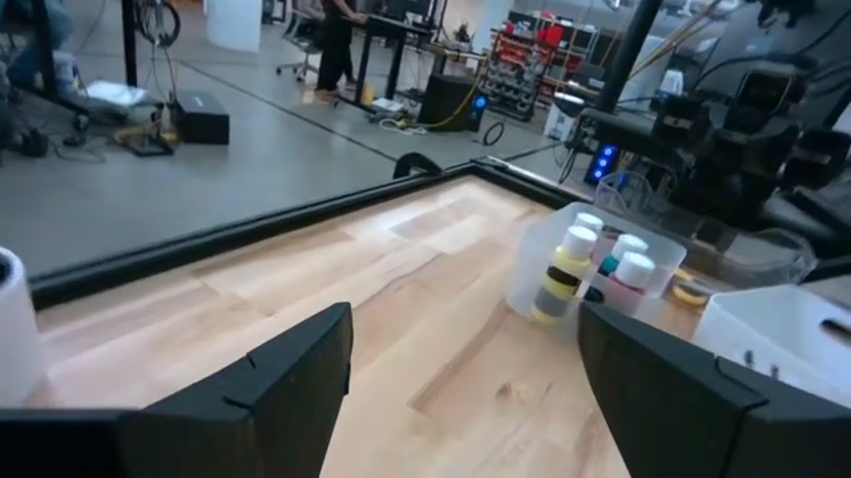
<question>Gripper needs to go left or right to reach the pale bottle cap at (636, 267)?</question>
<answer>Right.</answer>
<question>how much further forward from the gripper tips to the pale bottle cap at (636, 267)</question>
<answer>About 24.0 cm.</answer>
